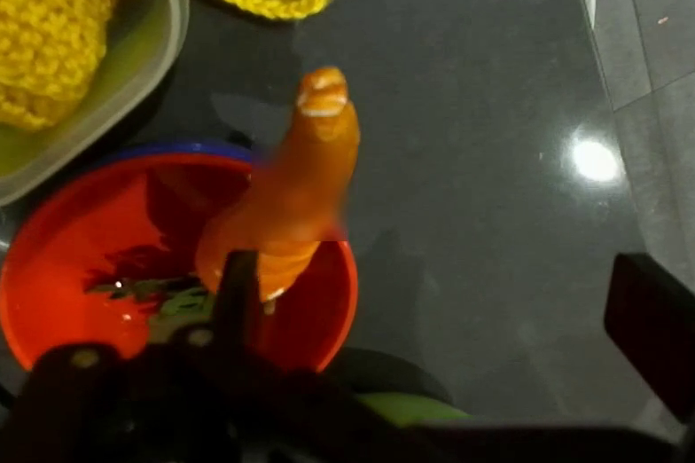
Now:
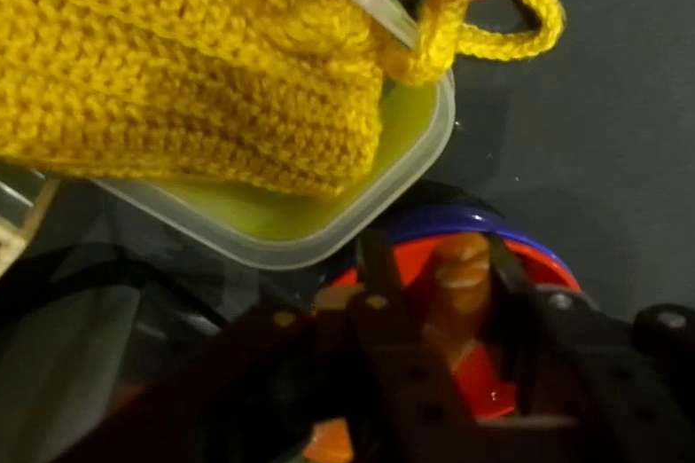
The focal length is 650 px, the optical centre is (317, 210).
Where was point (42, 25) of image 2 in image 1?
out of view
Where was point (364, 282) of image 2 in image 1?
on the gripper
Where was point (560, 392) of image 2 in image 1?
on the gripper
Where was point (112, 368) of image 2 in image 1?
out of view
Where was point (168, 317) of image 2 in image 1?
out of view
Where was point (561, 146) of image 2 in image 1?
hidden
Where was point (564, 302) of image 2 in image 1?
on the gripper
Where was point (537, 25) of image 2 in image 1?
out of view
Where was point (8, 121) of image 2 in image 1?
out of view
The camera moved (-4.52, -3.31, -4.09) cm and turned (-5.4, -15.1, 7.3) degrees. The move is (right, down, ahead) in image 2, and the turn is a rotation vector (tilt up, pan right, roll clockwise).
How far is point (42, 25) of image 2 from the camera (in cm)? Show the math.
In image 1: out of view, so can't triangulate
Depth ≈ 19.3 cm
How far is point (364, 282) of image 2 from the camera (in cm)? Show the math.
In image 1: it moves with the camera, so can't triangulate
Depth ≈ 13.9 cm
